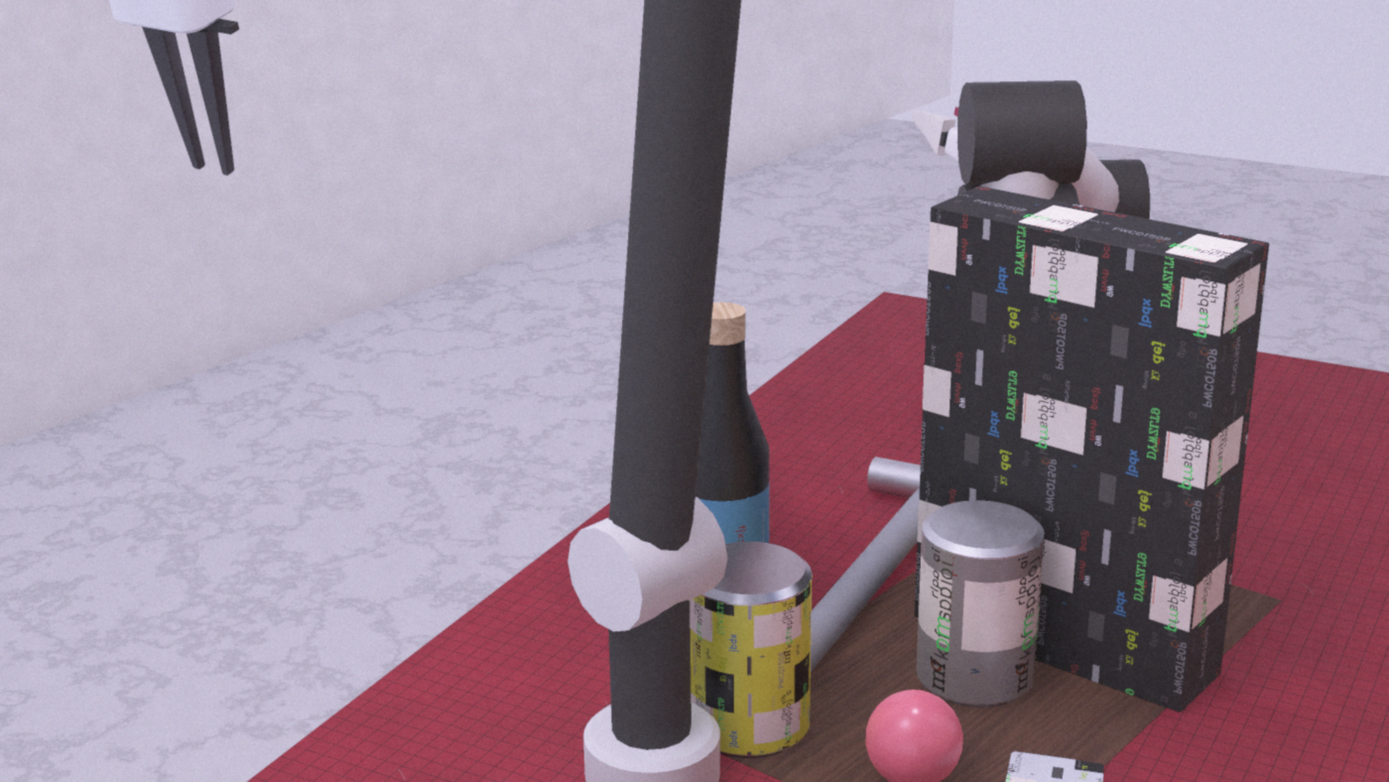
What is the depth value of the box at <1097, 420>? Reply in plain English.

Approximately 111.0 cm.

distance camera the can at <979, 602>
Reply in plain English.

The camera is 111.4 cm from the can at <979, 602>.

How far into the scene is the ball at <914, 737>, counting from the camera? Reply in plain English.

I'd say 103.7 cm.

If you measured from the camera, would pixel <890, 485> or pixel <1265, 663> be closer? Reply in plain English.

Should be pixel <1265, 663>.

Depth to pixel <872, 288>, please. Reply in plain English.

Approximately 450.0 cm.

I want to know how far pixel <44, 208> is from the camera. Reply in plain English.

Maybe 363.8 cm.

What's the distance from my viewpoint to pixel <802, 661>? Reply in plain English.

Close to 108.6 cm.

